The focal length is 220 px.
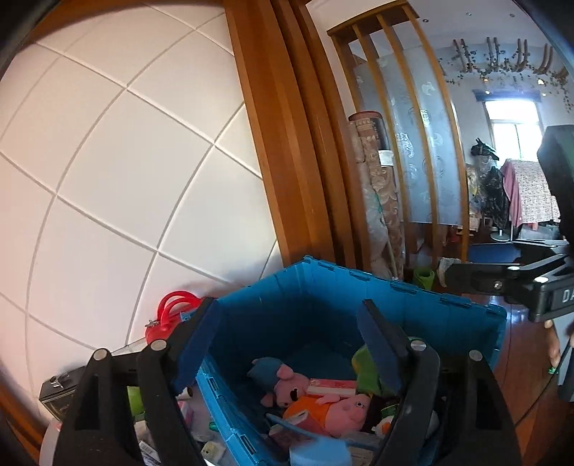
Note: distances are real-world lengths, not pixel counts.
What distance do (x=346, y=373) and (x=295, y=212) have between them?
1.906ft

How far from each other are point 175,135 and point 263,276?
63.5 centimetres

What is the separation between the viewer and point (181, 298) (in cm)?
60.8

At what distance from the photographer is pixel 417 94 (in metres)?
0.930

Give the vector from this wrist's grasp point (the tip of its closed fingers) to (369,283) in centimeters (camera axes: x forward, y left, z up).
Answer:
(32.7, -18.5, -5.6)

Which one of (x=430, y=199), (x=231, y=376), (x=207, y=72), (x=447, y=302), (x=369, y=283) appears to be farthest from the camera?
(x=430, y=199)

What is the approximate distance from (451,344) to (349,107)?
4.607 ft

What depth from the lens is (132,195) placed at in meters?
0.554

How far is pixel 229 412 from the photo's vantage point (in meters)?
0.208

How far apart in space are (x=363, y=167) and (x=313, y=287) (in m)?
0.757

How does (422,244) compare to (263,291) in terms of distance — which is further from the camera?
(422,244)

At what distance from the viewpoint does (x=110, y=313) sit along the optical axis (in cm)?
51.9

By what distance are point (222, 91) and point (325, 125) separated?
444 mm

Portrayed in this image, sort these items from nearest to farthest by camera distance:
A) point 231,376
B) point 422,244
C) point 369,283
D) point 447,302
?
point 447,302 → point 369,283 → point 231,376 → point 422,244

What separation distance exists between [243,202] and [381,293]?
578 millimetres

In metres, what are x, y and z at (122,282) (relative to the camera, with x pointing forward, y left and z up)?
(0.550, 0.518, -0.127)

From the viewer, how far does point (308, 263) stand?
63.9cm

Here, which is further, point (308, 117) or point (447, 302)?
point (308, 117)

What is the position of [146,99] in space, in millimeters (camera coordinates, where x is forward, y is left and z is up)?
(518, 472, 483)

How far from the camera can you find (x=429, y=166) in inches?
41.90

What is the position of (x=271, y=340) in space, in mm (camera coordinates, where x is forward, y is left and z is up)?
(612, 45, -295)

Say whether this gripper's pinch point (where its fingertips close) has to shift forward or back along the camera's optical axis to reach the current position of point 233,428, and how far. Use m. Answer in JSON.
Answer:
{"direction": "forward", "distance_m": 0.051}

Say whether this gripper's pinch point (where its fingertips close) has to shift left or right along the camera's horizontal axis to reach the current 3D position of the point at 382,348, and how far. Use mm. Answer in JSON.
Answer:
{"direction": "right", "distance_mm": 41}

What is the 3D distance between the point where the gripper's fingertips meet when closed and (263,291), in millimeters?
481

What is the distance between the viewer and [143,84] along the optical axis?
1.613 ft

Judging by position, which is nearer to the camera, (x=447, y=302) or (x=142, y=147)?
(x=447, y=302)

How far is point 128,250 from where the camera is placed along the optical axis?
0.561 metres
